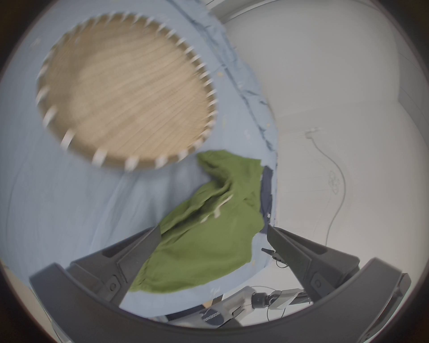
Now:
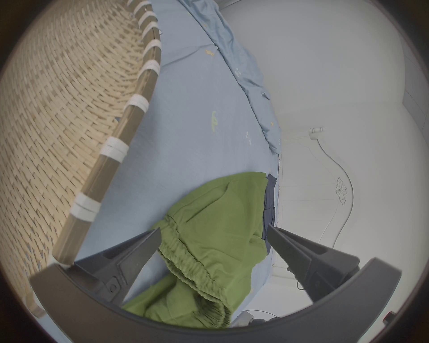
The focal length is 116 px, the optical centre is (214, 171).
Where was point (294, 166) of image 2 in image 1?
[291, 163]
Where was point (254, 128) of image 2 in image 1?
[252, 128]
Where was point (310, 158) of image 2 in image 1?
[305, 155]
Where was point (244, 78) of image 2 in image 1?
[244, 90]
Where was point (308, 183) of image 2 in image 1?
[303, 177]
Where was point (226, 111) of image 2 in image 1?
[231, 115]
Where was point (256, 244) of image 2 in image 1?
[254, 209]
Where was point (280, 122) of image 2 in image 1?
[279, 124]
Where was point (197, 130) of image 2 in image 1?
[215, 126]
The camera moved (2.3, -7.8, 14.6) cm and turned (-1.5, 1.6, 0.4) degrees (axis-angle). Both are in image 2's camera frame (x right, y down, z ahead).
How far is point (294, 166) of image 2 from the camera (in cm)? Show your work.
Same point in image 1: (291, 163)
Lens distortion: too large to triangulate
Depth ≈ 96.0 cm
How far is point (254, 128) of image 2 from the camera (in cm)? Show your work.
Same point in image 1: (252, 128)
Lens distortion: small
With the camera's turn undone = (252, 128) rotated by (1.5, -1.6, -0.4) degrees = (248, 125)
Shift in x = 248 - 254 = -6 px, too small to triangulate
Depth ≈ 48.1 cm
